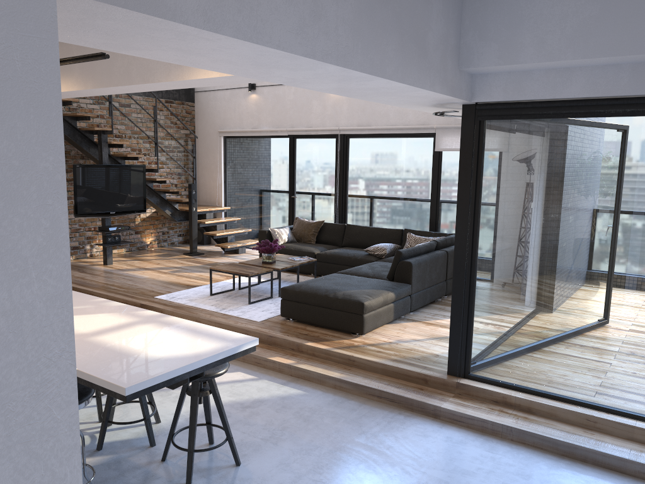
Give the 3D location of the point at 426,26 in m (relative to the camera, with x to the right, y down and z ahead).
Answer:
(0.59, -1.28, 3.18)

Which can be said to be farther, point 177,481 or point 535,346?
point 535,346

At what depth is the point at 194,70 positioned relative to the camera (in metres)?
4.21

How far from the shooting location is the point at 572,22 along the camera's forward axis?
127 inches

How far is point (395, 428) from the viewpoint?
3.89 metres

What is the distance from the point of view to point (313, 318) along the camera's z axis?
551cm

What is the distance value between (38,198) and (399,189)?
26.2 ft

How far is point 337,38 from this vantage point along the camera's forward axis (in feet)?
8.11

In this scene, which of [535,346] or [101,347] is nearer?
[101,347]

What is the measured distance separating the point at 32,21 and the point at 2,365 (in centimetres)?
38

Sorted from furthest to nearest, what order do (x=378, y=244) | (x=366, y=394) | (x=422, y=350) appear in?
(x=378, y=244) → (x=422, y=350) → (x=366, y=394)

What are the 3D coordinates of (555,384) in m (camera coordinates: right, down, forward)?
(1.65, 0.95, 3.94)

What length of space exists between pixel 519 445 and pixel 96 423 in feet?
9.48

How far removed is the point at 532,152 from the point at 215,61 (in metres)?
2.37

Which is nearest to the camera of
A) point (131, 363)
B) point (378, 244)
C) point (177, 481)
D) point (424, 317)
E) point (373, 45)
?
point (131, 363)

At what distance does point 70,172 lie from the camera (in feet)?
28.5

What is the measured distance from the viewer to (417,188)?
326 inches

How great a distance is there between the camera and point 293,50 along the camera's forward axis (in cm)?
223

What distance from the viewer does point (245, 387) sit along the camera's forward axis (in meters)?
4.53

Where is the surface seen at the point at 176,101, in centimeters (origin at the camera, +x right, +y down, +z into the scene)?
(-268, -272, 1022)

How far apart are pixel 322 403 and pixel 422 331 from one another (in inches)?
61.9

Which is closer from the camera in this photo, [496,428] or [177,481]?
[177,481]

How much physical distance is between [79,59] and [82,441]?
203 centimetres
